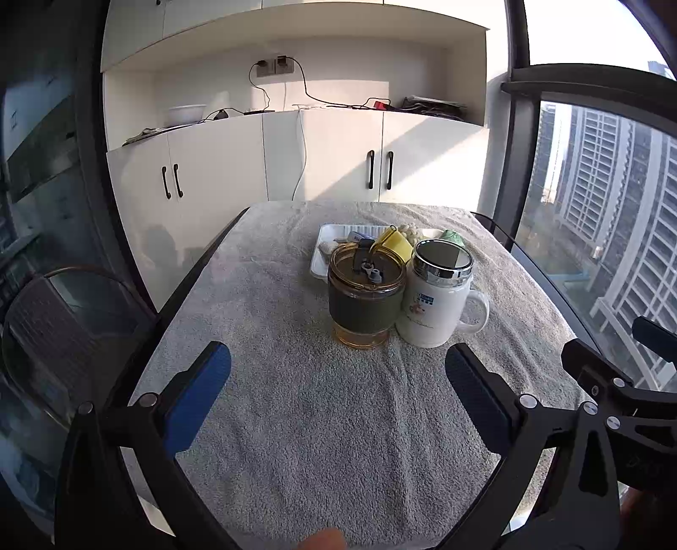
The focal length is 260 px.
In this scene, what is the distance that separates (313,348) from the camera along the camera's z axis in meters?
0.319

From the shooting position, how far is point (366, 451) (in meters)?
0.208

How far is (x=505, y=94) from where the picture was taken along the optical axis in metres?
0.607

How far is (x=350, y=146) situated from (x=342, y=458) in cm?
80.0

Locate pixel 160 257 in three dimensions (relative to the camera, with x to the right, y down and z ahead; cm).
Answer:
(-80.9, -5.9, 100.2)

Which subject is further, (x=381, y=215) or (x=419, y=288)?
(x=381, y=215)

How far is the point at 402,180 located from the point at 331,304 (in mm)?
659

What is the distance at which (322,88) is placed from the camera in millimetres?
972

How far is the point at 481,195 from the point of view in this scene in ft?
2.715

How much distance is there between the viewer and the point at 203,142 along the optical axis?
2.426 feet

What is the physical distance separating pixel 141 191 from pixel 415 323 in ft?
3.643

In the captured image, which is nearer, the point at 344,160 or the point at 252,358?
the point at 252,358

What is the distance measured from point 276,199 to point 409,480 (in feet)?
2.826

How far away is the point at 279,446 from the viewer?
21.0cm

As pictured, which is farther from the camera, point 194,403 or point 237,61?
point 237,61

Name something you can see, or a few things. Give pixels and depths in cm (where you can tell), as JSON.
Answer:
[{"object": "worktop", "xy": [339, 423], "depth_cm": 23.5}, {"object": "amber glass tumbler", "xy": [366, 303]}]

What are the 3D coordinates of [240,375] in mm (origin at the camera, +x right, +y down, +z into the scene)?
(-115, 125, 280)

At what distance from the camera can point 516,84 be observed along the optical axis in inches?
20.88
